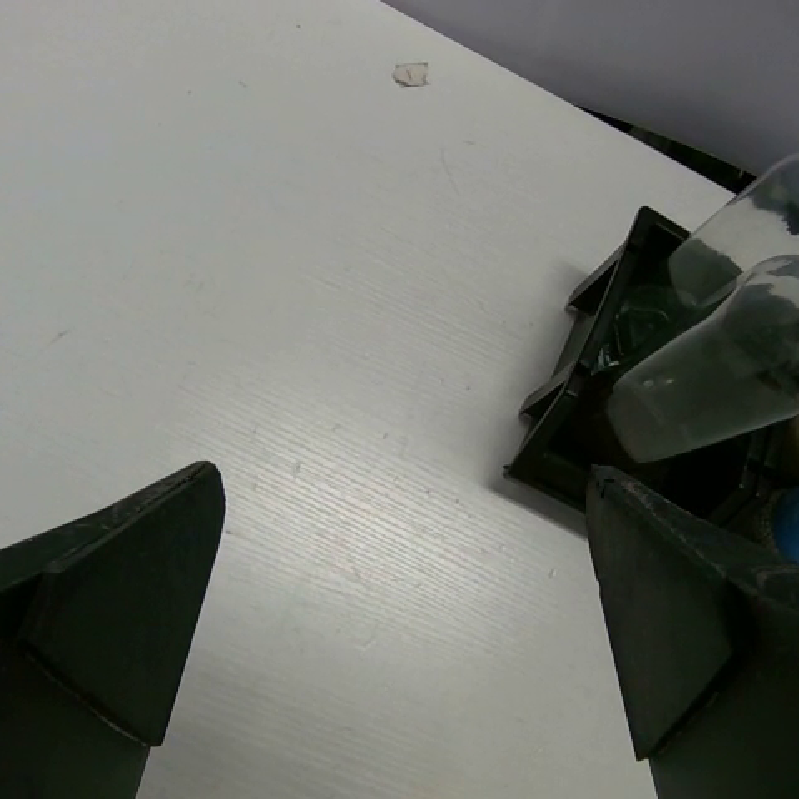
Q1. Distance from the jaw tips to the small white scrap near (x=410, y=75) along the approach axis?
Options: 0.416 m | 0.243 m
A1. 0.416 m

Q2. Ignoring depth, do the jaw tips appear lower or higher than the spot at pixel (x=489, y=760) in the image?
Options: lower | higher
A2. higher

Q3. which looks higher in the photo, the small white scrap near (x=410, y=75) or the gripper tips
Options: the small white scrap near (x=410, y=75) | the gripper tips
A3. the small white scrap near (x=410, y=75)

